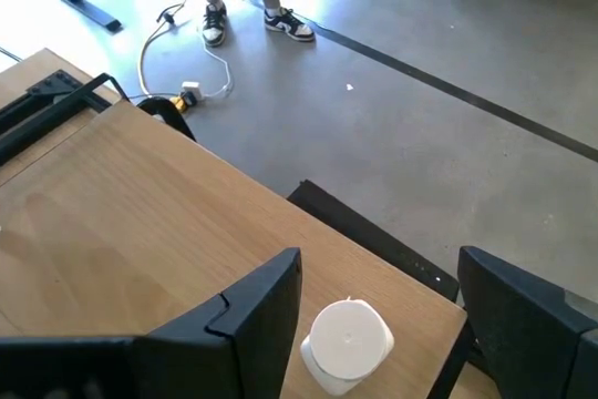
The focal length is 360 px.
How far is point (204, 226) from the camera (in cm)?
30.3
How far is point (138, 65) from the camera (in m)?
1.753
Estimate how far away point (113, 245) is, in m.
0.291
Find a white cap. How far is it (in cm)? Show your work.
Pixel: (348, 333)
Endpoints: (321, 312), (375, 367)
Size in pixels = sqrt((375 - 321)^2 + (367 - 312)^2) = 77 px
Actual size ≈ 3.8 cm
Distance = focal length * actual size / size in pixels = 360 * 3.8 / 77 = 17.8 cm
